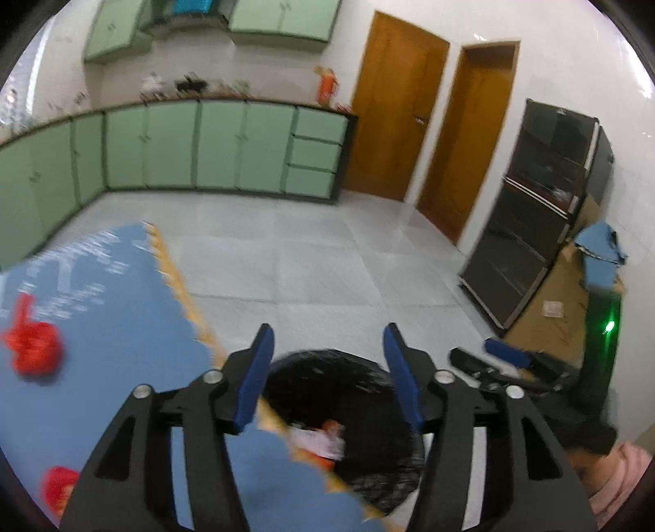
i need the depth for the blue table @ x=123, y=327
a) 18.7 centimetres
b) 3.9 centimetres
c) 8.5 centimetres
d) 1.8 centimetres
a
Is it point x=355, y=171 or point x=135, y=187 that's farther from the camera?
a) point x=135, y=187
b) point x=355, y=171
b
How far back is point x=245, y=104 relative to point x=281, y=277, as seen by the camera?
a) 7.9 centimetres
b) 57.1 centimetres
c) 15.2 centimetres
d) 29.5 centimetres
d
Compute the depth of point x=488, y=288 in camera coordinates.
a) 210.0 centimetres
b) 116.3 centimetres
b
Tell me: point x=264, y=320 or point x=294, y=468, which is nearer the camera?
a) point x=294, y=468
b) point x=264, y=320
a
